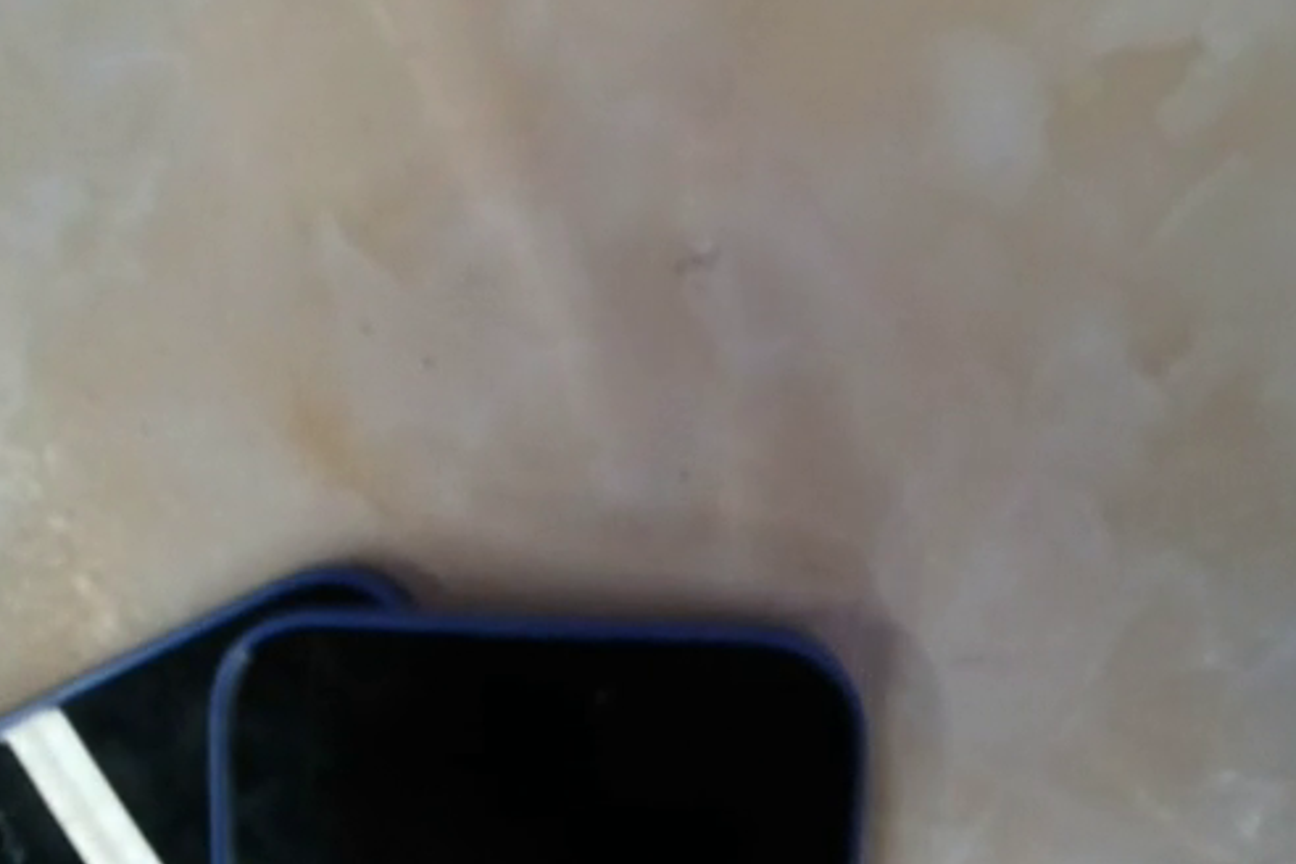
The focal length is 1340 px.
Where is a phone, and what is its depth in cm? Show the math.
Pixel: (459, 802)
Edges: (214, 799), (860, 799)
Size in the image = 860 - 214 = 646 px
True size: about 7.1 cm
Distance from the camera = focal length * true size / size in the image = 1340 * 7.1 / 646 = 14.7 cm
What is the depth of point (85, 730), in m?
0.147
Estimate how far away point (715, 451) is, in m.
0.152
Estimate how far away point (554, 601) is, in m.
0.152
